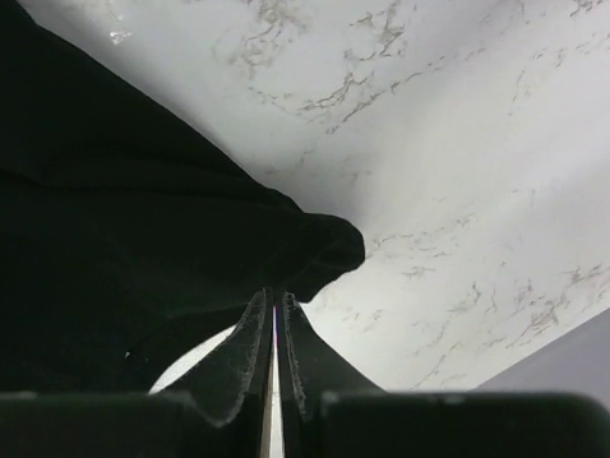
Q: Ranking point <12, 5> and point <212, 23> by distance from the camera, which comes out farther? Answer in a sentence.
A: It would be point <212, 23>.
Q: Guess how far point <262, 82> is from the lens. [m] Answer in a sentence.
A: It's about 0.179 m away.
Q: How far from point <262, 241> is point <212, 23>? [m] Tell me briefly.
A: Best guess: 0.079 m.
